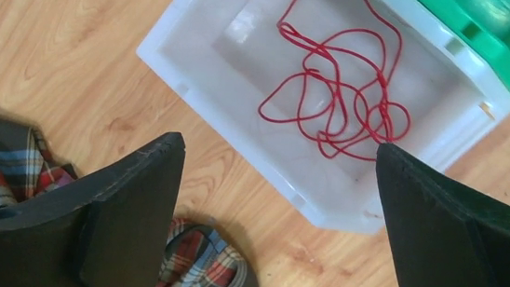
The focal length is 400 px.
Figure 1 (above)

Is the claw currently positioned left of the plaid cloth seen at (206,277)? No.
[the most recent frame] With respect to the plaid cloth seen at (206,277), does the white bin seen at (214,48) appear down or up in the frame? Up.
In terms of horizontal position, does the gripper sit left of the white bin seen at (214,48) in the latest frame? No.
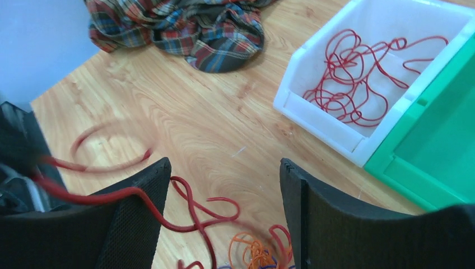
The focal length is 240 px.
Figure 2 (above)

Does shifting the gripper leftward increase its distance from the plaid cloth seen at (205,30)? No.
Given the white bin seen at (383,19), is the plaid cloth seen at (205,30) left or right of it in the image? Left.
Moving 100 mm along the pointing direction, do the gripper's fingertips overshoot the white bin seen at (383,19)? No.
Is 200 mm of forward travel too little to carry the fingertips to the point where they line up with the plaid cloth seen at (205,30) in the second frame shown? Yes.
